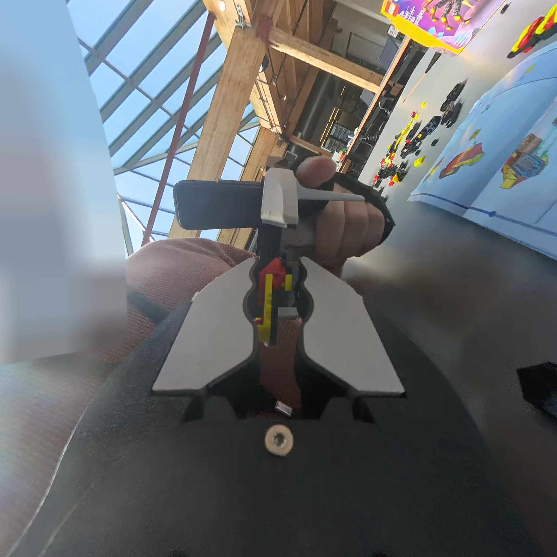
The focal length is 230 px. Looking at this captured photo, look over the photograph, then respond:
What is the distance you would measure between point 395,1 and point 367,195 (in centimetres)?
37.7

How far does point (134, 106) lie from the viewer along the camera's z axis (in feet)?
15.696

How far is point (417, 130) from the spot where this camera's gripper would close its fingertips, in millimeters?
426

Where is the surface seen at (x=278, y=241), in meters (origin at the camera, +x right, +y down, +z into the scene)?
(0.000, -0.028, 0.175)

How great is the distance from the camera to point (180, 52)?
4.615 meters

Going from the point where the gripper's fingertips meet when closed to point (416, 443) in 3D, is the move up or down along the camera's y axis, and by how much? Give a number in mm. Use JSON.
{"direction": "down", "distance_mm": 47}

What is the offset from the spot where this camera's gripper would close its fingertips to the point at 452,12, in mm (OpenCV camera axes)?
(238, -352, 175)

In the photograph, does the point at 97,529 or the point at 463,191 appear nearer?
the point at 97,529

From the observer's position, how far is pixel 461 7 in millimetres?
308

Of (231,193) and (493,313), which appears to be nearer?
(493,313)

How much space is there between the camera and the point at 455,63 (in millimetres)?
366

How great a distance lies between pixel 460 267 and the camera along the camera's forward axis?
0.149 meters

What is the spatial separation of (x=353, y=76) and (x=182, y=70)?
3.584 m

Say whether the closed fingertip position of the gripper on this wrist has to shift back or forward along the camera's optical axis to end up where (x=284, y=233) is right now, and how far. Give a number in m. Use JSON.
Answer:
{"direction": "forward", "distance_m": 0.046}

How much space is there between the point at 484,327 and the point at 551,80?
0.147m

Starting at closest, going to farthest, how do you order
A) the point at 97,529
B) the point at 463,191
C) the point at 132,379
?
the point at 97,529, the point at 132,379, the point at 463,191

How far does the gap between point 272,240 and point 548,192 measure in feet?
0.460

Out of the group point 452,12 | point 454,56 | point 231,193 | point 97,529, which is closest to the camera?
point 97,529

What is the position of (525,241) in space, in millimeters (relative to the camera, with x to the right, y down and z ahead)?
(108, -16, 102)

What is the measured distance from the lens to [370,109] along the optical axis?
321.6 cm

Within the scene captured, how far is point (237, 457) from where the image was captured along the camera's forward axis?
0.047m

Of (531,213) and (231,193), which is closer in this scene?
(531,213)

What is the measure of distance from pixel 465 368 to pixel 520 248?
0.065 m

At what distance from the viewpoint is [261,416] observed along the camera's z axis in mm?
240

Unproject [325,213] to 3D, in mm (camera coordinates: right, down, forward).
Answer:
(38, -52, 189)

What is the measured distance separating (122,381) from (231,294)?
4.6 cm

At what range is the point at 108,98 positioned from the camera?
4326mm
